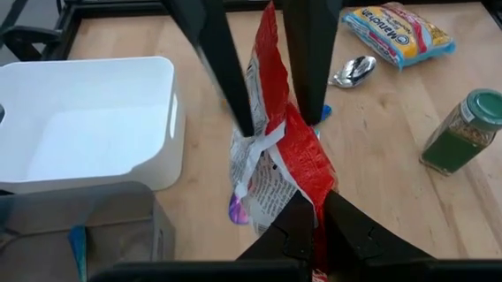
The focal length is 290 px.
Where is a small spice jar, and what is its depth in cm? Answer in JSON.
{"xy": [462, 136], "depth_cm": 29.1}
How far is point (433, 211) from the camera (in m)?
0.33
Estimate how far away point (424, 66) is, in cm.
44.3
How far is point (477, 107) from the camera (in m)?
0.27
